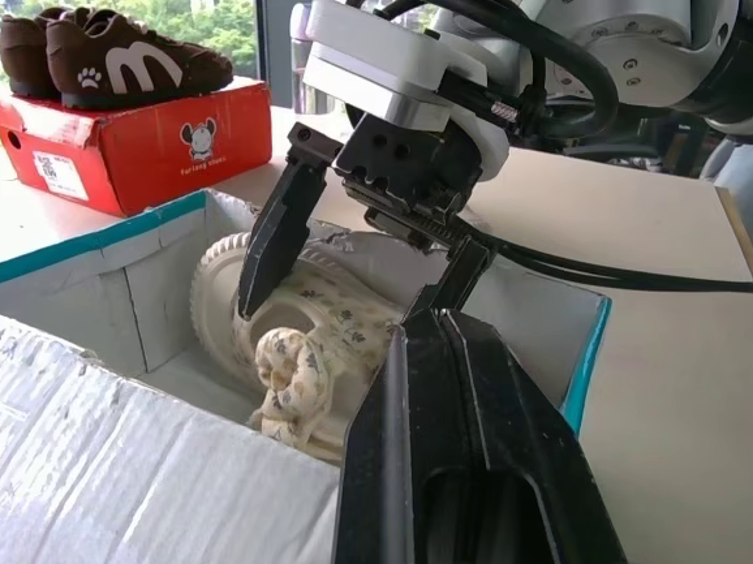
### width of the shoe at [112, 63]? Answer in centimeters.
Just about 6.0 cm.

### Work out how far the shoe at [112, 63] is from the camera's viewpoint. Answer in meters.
Its depth is about 0.397 m.

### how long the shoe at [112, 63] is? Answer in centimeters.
14.1 cm end to end.

